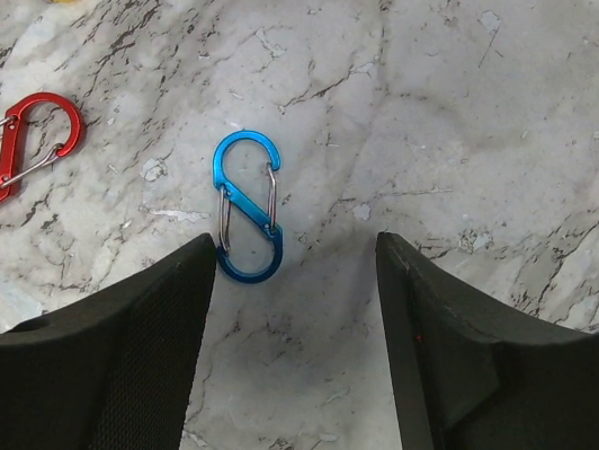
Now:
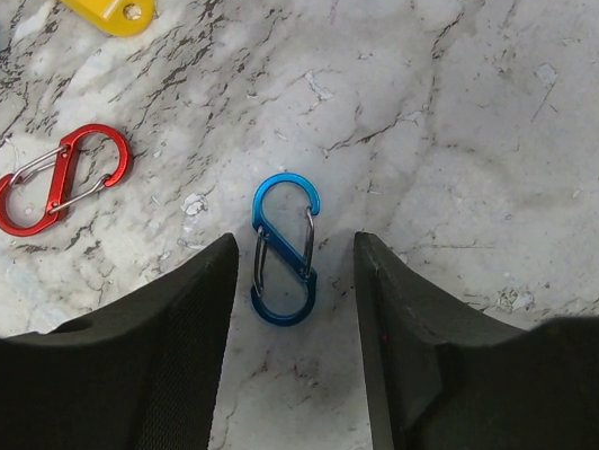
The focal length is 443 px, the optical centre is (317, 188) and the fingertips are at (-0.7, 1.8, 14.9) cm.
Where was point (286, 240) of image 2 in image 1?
[249, 198]
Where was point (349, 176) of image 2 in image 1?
[307, 131]
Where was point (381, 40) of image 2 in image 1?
out of view
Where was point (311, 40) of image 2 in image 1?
out of view
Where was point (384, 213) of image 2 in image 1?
[344, 165]
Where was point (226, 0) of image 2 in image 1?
out of view
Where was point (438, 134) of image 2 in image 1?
[391, 84]
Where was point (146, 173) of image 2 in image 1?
[101, 141]
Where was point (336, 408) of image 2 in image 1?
[311, 361]
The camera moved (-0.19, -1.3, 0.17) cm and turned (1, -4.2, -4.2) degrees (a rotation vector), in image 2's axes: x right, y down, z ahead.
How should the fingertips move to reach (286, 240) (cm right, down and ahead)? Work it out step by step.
Match in image 1: (249, 198)
Lens distortion: small
Without the rotation = (249, 198) rotated by (-1, 4.2, 4.2) degrees = (281, 202)
Disparity in y = 202 - 240 = -38 px
Pixels from centre = 202 - 188 = 14 px
Depth = (focal length × move down - pixels from centre × move ahead) / disparity = (443 × (-1.3) - 14 × 0.17) / (-38) = (-575.9 - 2.38) / (-38) = -578.28 / (-38) = 15.2 cm
Right of the camera = (x - centre x) × depth / focal length = (286 - 317) × 15.2 / 443 = -1.1 cm
Down from the camera = (y - centre y) × depth / focal length = (240 - 188) × 15.2 / 443 = 1.8 cm
From the fingertips = (right, down, depth) - fingertips = (-1.1, 1.8, 15.2) - (-0.7, 1.8, 14.9) = (-0.4, 0.0, 0.3) cm
If I closed now, would that point be between the fingertips? yes
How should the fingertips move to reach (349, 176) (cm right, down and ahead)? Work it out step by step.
Match in image 1: (307, 131)
Lens distortion: small
Without the rotation = (307, 131) rotated by (-1, 4.2, 4.2) degrees = (343, 139)
Disparity in y = 139 - 176 = -37 px
Pixels from centre = 139 - 188 = -49 px
Depth = (focal length × move down - pixels from centre × move ahead) / disparity = (443 × (-1.3) - (-49) × 0.17) / (-37) = (-575.9 - (-8.33)) / (-37) = -567.57 / (-37) = 15.3 cm
Right of the camera = (x - centre x) × depth / focal length = (349 - 317) × 15.3 / 443 = 1.1 cm
Down from the camera = (y - centre y) × depth / focal length = (176 - 188) × 15.3 / 443 = -0.4 cm
From the fingertips = (right, down, depth) - fingertips = (1.1, -0.4, 15.3) - (-0.7, 1.8, 14.9) = (1.8, -2.2, 0.4) cm
If I closed now, would that point be between the fingertips? no
